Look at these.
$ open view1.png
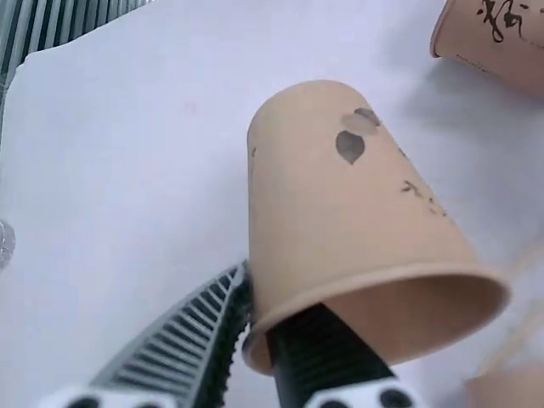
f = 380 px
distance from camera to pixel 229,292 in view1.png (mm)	115
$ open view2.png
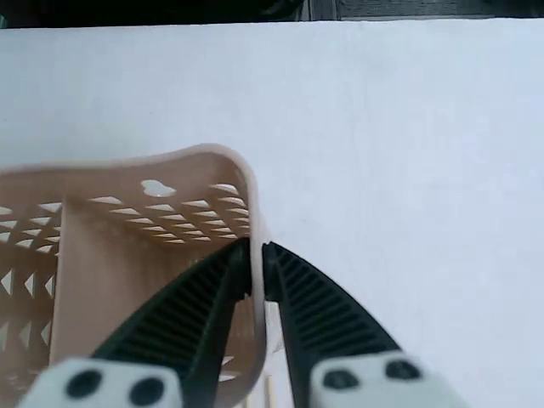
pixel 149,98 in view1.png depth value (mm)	396
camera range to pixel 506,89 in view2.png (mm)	325
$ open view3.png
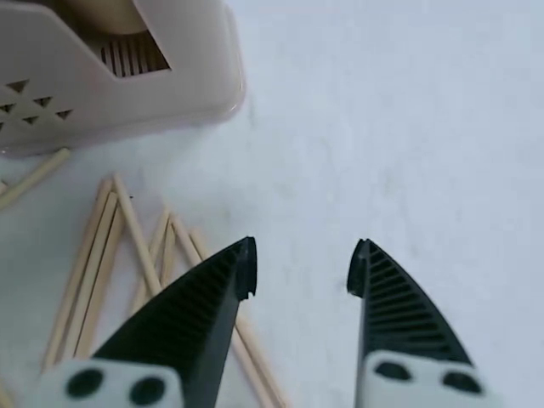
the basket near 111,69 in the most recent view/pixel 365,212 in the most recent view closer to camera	basket near 111,69 in the most recent view
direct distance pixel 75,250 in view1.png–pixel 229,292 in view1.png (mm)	318
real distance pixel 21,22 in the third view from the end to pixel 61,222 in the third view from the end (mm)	389
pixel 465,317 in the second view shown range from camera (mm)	274
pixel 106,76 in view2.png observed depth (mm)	326
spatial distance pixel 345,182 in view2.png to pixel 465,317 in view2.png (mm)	129
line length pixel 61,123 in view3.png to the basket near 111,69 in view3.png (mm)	54
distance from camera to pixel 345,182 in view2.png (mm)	301
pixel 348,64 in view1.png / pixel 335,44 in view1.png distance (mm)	25
